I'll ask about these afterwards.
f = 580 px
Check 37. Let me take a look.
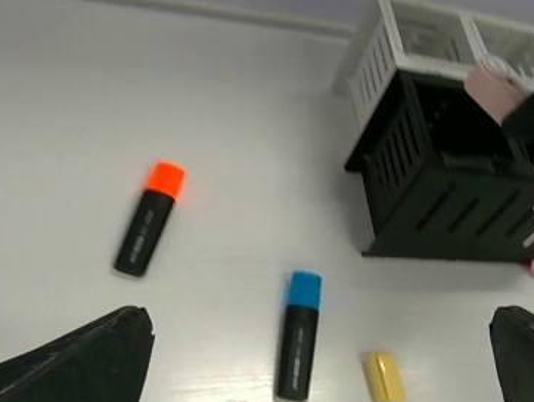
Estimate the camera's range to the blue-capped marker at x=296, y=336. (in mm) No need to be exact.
433 millimetres

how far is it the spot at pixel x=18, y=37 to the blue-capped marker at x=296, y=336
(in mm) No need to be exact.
373 millimetres

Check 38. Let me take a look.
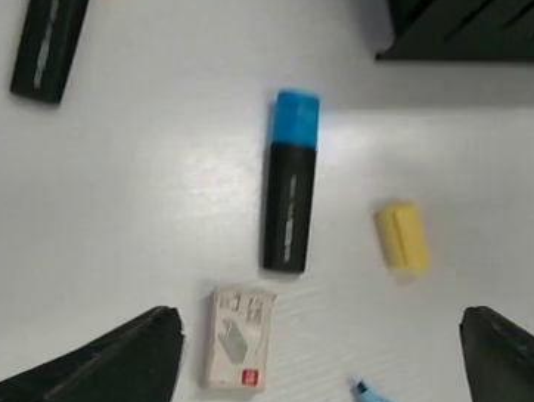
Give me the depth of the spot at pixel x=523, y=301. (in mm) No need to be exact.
362 millimetres

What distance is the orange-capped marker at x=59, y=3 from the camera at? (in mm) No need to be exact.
315 millimetres

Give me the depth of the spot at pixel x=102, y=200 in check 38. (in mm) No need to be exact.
312 millimetres

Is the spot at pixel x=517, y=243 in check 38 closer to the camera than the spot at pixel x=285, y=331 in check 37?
Yes

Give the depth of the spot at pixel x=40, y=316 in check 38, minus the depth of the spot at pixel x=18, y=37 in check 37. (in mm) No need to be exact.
-275 millimetres

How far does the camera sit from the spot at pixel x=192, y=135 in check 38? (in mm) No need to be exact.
332 millimetres

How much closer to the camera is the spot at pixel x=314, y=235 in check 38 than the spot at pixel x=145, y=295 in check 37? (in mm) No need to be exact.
105 millimetres

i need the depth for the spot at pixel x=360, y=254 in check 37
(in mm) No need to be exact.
512 millimetres

